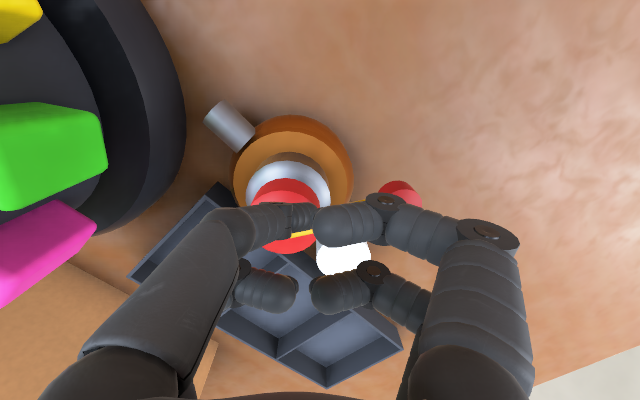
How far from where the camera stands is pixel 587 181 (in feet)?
0.885

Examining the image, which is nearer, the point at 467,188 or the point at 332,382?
the point at 467,188

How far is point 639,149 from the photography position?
0.254 metres

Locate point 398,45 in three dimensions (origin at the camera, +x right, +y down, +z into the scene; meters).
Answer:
(0.067, -0.133, 0.206)

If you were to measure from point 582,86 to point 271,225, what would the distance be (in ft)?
1.041

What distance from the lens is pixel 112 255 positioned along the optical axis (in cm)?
29.9

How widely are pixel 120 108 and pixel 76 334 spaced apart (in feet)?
0.863

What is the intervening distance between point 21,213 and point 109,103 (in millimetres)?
91

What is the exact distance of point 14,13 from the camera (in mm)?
109

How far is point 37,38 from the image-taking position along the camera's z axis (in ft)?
0.454

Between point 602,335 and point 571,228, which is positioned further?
point 602,335

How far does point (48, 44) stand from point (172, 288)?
7.71 inches

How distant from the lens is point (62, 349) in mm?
252

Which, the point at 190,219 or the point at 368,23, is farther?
the point at 190,219

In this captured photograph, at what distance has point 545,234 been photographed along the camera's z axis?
0.302m

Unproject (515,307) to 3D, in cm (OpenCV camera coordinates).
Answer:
(4.2, 2.3, 5.1)

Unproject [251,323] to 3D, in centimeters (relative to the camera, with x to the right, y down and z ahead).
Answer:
(-10.1, 18.2, 35.4)

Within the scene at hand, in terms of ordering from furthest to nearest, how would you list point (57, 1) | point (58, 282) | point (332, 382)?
point (332, 382), point (58, 282), point (57, 1)

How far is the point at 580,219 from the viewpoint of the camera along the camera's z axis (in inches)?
11.53

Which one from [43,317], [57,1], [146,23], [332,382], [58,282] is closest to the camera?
[57,1]

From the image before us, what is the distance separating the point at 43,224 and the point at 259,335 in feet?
0.937

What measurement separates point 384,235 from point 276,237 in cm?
4.5

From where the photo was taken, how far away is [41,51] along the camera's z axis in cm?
13.9
